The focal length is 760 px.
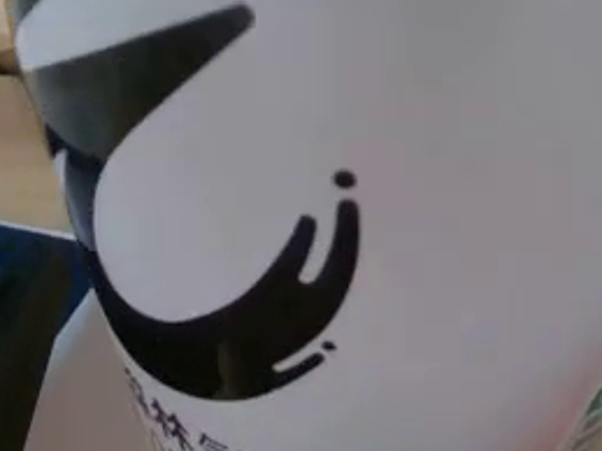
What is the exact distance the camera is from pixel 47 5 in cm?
5.4

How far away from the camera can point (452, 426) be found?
2.43 inches

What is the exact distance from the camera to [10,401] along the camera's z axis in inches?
3.84

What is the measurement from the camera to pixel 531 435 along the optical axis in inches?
2.52

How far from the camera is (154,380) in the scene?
0.070 meters

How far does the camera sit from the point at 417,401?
0.198 ft

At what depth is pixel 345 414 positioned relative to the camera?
0.062 metres

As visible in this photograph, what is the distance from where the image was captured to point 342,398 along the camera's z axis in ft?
0.199
